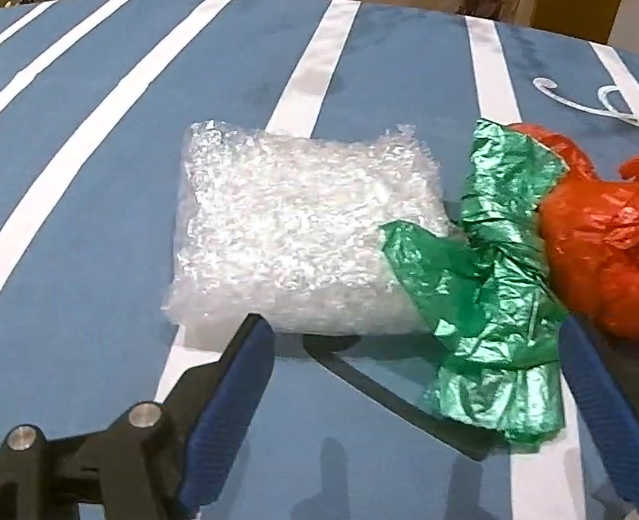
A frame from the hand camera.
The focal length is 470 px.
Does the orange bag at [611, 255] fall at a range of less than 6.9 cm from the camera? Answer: nope
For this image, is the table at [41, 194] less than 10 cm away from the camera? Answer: nope
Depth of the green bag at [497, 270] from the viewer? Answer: roughly 17.5 cm
